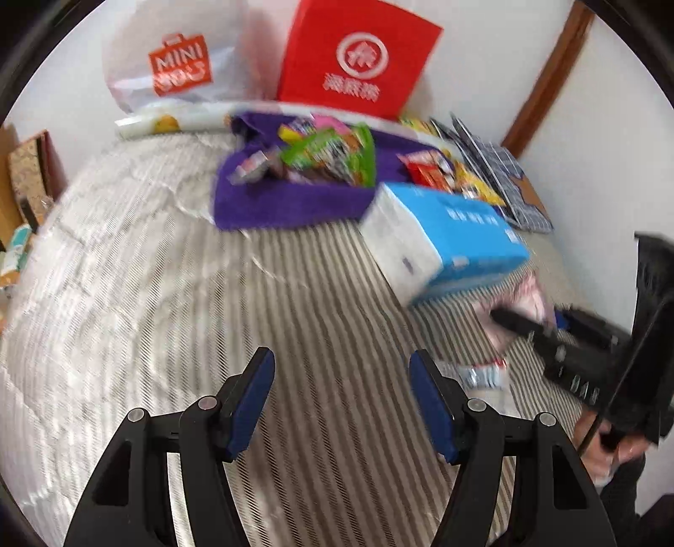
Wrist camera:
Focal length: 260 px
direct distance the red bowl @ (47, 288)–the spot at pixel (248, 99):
not in the image
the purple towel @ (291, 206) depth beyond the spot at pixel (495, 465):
15.0 cm
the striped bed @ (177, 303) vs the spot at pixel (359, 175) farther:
the spot at pixel (359, 175)
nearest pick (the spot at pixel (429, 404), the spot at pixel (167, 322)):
the spot at pixel (429, 404)
